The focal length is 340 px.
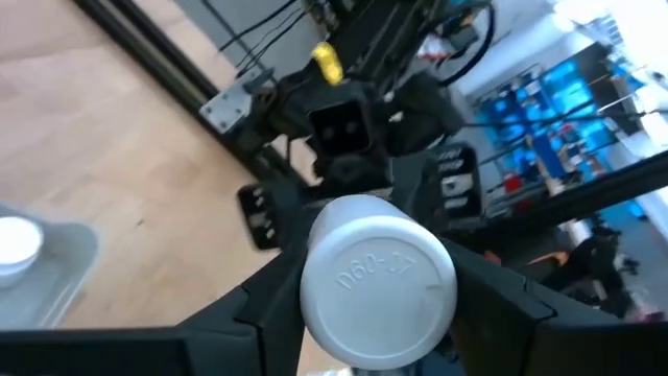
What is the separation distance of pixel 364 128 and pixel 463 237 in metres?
0.377

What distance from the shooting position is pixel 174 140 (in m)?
0.479

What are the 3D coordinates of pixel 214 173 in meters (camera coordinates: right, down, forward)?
(-0.183, -0.026, 0.507)

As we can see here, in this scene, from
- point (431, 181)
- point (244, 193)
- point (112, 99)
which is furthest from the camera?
point (112, 99)

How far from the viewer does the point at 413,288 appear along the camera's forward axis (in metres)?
0.084

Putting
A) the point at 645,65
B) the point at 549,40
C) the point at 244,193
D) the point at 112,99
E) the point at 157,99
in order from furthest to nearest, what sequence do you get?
the point at 549,40
the point at 645,65
the point at 157,99
the point at 112,99
the point at 244,193

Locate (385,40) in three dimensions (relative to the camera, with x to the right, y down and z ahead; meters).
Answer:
(0.055, -0.169, 0.376)

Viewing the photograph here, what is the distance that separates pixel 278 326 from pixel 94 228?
37.4 centimetres

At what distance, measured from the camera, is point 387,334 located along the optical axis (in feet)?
0.278

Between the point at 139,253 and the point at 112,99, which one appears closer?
the point at 139,253

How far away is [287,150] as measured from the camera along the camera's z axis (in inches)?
25.59

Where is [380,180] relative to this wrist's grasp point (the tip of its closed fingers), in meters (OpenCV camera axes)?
(0.023, -0.028, 0.149)

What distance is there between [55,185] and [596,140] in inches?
216.99

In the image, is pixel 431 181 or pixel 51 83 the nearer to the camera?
pixel 431 181

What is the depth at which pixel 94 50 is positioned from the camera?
0.443m

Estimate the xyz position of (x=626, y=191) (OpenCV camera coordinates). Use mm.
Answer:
(385, 0, 443)

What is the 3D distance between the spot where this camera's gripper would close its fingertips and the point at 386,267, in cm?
2.6

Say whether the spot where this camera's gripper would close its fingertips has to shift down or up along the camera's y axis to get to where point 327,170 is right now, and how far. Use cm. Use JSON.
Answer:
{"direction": "up", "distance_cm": 3.6}

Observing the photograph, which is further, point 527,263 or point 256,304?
point 527,263

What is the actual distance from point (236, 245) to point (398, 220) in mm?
433

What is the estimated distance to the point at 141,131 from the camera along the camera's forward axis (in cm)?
44.4

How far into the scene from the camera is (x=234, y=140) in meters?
0.541

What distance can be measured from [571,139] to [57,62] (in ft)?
18.031

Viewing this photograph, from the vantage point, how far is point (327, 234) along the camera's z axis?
0.280 ft

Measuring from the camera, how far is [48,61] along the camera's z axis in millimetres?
391

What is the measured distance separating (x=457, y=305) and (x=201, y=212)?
43.2 centimetres

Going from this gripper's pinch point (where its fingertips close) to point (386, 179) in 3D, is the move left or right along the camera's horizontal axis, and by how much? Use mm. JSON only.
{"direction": "right", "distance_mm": 28}
